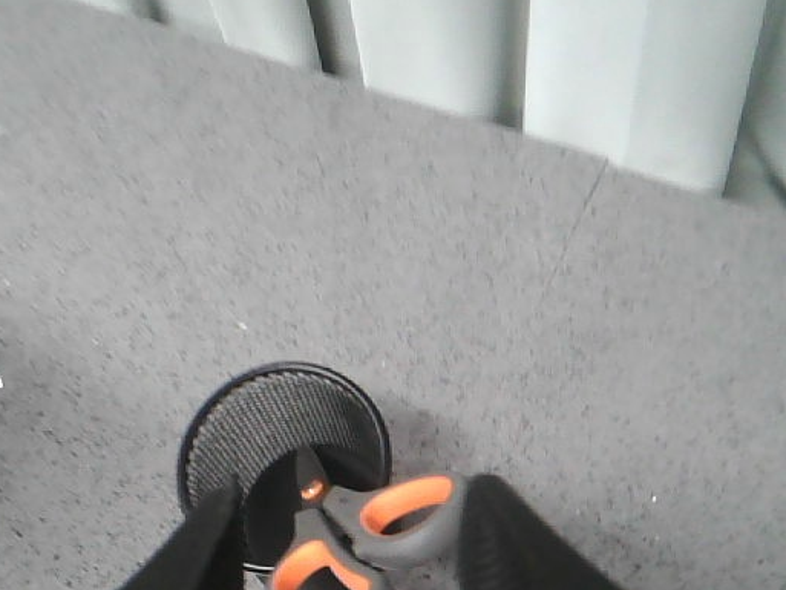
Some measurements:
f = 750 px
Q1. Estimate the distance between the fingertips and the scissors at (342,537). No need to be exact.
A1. About 15 centimeters.

